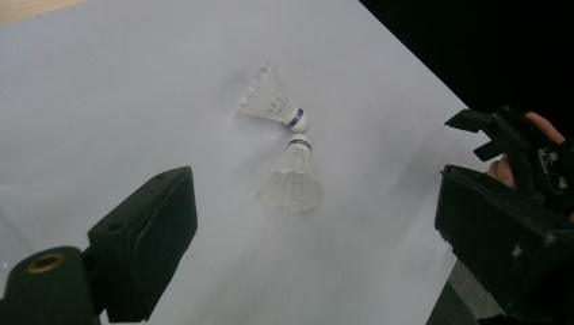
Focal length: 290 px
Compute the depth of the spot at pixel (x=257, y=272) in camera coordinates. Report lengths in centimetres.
Its depth is about 27.0cm.
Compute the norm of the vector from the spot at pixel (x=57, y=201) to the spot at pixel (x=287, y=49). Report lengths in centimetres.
It's about 30.1cm.
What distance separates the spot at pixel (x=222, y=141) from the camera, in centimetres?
About 30.8cm from the camera.
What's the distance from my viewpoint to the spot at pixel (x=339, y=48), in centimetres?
Its depth is about 42.2cm.
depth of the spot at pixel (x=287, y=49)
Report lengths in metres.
I'd say 0.388m.
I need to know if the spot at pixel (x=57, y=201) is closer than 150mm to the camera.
nope
